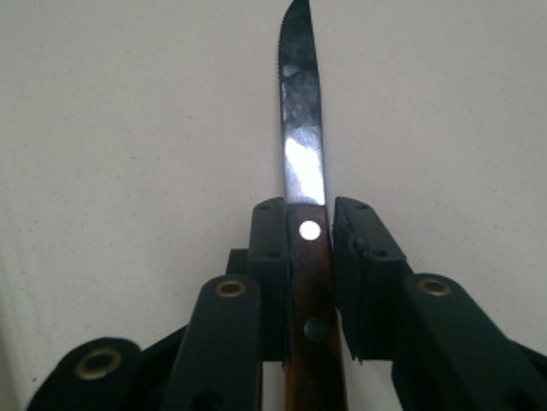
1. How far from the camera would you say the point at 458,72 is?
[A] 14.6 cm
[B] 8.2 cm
A
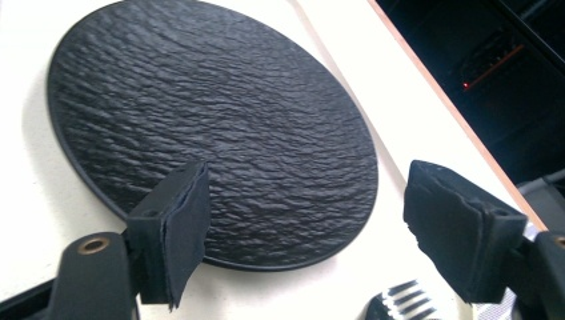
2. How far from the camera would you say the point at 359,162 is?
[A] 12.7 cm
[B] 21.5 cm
B
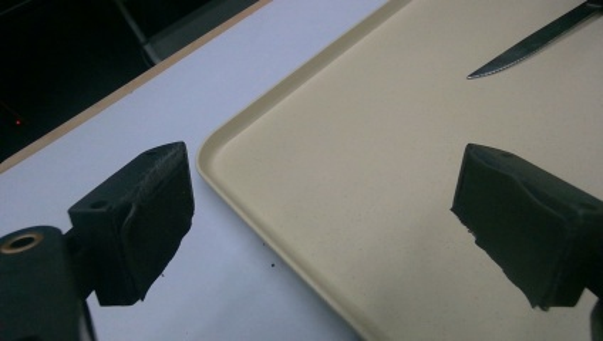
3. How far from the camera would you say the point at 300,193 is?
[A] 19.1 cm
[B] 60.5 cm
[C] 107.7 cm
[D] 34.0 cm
A
